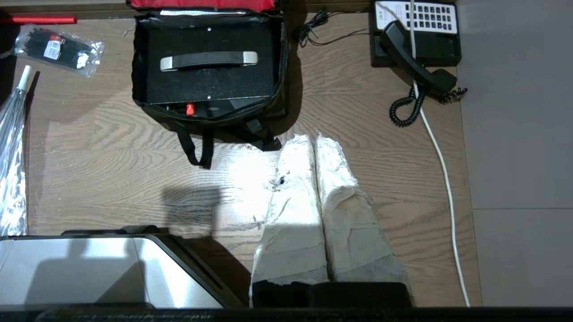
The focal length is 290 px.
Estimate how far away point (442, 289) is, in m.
0.650
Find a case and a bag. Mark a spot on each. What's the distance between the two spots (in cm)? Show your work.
Case: at (210, 83), depth ≈ 58.3 cm
Bag: at (146, 104), depth ≈ 56.5 cm
Difference across the image ≈ 13.1 cm
Depth difference = 58.3 - 56.5 = 1.8 cm
Distance = √(difference across the image² + depth difference²) = √(13.1² + 1.8²) = 13.2 cm
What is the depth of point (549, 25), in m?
0.464
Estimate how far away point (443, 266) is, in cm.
65.6
